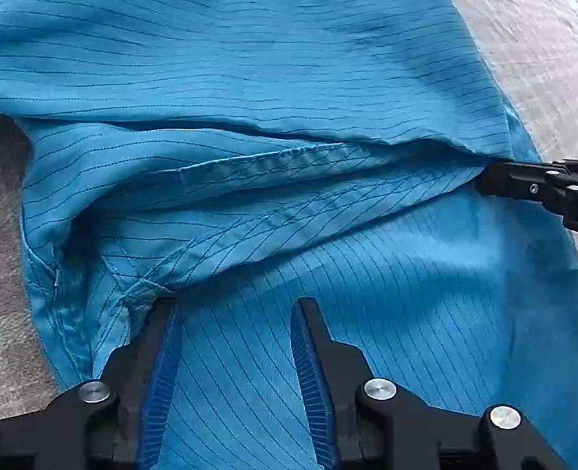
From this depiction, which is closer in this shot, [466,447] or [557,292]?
[466,447]

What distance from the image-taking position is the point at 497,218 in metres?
0.212

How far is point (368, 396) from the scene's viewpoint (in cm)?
7.6

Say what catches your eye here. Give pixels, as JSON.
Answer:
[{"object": "blue pinstriped garment", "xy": [208, 6]}]

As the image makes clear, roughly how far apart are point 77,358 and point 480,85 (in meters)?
0.219

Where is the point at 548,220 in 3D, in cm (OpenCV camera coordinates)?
(15.2, -0.5, 21.3)

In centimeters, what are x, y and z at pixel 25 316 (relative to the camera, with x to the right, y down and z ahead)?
(-8.0, 2.7, 11.0)

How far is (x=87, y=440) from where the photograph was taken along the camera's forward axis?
0.062 metres

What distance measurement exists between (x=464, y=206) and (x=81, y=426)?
7.42 inches

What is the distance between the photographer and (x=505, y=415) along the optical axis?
0.232 feet

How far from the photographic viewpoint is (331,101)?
15.9 cm

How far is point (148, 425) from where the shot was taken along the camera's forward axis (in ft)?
0.240

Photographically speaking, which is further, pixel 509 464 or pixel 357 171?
pixel 357 171

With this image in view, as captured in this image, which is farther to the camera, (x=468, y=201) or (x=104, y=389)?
(x=468, y=201)

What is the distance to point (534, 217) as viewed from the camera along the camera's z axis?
0.215 metres

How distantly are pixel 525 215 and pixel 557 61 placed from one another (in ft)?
1.174

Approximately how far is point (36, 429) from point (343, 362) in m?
0.066

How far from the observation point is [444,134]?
0.181 m
